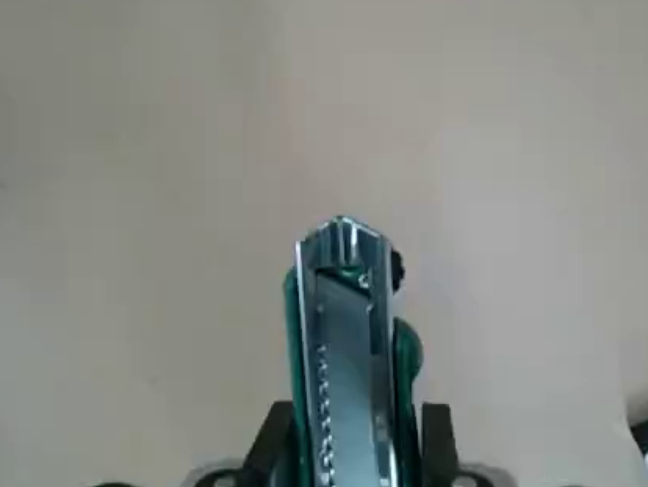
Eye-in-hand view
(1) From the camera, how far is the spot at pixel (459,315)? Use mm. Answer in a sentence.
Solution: The distance from the camera to the spot at pixel (459,315) is 494 mm.
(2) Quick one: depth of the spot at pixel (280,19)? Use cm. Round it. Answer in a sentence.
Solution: The spot at pixel (280,19) appears at a camera distance of 41 cm.
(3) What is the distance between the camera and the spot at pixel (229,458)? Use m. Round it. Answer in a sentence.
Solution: From the lens, the spot at pixel (229,458) is about 0.57 m away.
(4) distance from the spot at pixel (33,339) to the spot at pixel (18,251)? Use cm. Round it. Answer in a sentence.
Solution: The real-world distance between the spot at pixel (33,339) and the spot at pixel (18,251) is approximately 8 cm.
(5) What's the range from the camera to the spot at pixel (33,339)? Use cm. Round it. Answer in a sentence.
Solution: The spot at pixel (33,339) has a depth from the camera of 53 cm.
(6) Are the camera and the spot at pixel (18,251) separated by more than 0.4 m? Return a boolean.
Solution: True
